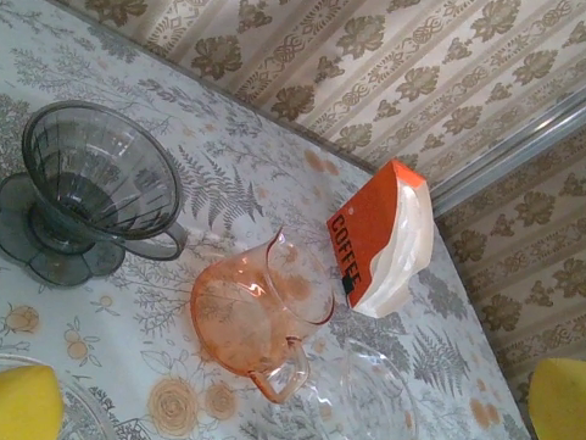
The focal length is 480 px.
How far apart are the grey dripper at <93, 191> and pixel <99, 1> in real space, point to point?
approx. 29.9cm
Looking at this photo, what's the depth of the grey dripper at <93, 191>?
approx. 33.9cm
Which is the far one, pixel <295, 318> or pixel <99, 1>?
pixel <99, 1>
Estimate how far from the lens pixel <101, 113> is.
approx. 32.1cm
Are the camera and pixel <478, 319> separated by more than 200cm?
no
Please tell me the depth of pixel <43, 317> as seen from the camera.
approx. 30.2cm
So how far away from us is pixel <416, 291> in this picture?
approx. 69.8cm
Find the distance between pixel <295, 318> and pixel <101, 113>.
approx. 19.7cm
